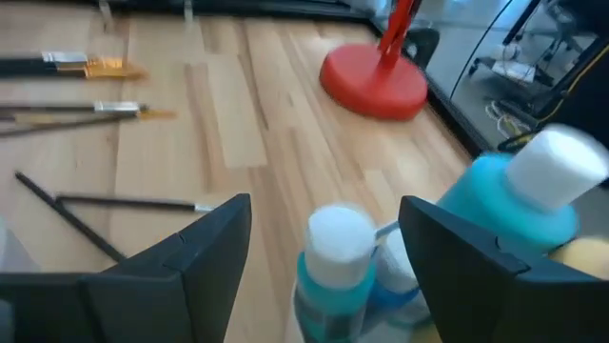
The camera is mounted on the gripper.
Q: For alignment with the tall teal bottle near (512, 194), would you move the gripper left or right?
A: Right
Q: How far must I push the gripper forward so the fingertips line up with the tall teal bottle near (512, 194)?
A: 0.024 m
Q: How long is a straight line from the fingertips to the small teal bottle near (335, 268)?
A: 0.017 m
